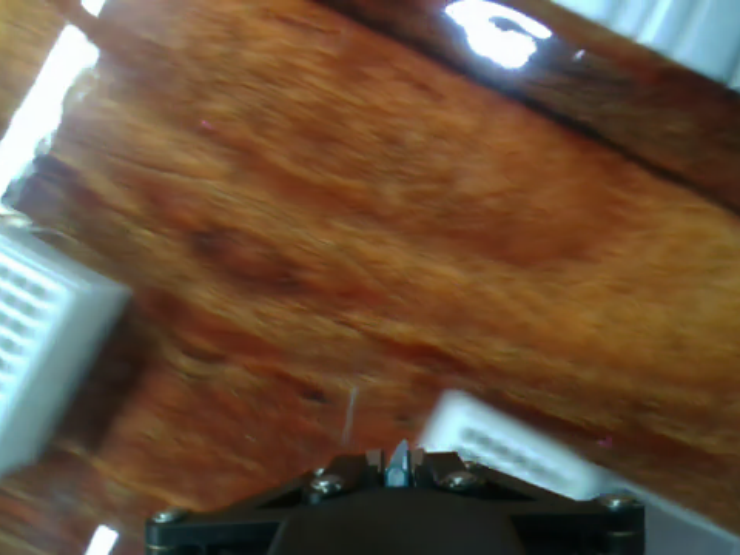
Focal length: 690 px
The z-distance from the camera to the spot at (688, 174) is 40.5 cm.
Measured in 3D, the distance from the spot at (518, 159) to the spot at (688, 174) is 10.1 cm.
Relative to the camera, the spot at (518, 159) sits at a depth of 41.2 cm.
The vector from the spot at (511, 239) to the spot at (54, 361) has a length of 26.4 cm.
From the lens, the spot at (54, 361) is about 38.8 cm away.
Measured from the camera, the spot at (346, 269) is 41.8 cm away.
